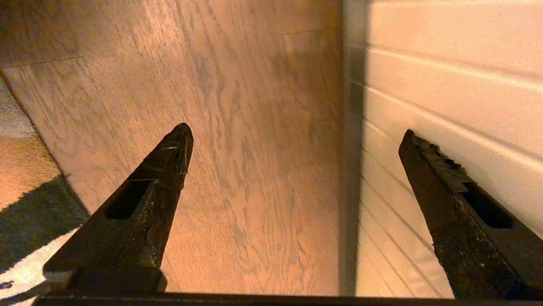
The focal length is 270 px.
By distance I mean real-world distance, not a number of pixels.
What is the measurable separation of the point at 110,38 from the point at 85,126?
0.13 m

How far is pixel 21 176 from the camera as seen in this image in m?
0.38

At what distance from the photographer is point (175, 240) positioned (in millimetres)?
499

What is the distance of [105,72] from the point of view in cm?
35.0

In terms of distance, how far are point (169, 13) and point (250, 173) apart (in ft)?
0.87

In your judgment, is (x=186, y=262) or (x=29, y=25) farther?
(x=186, y=262)

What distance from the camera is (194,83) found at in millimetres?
384

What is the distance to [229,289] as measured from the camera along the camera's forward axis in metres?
0.59

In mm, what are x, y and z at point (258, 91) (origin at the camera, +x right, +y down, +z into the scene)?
(-22, -94, 410)

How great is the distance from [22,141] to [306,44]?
410 mm

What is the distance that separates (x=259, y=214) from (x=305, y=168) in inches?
4.86

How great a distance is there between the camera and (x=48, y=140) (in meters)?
0.37

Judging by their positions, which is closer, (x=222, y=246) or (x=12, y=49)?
(x=12, y=49)

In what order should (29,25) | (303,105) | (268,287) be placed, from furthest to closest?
1. (268,287)
2. (303,105)
3. (29,25)

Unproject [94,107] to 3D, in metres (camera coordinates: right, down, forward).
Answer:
(-0.241, -0.063, 0.366)

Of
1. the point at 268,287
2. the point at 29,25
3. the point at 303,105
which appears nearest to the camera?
the point at 29,25

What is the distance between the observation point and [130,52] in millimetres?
348

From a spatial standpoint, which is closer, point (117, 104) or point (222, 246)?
point (117, 104)

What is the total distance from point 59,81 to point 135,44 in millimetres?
106

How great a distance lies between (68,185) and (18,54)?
0.18 metres

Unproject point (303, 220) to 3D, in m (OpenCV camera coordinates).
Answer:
(0.060, 0.133, 0.552)

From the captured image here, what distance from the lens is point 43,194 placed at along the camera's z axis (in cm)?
39.9

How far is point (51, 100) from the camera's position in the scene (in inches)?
13.76
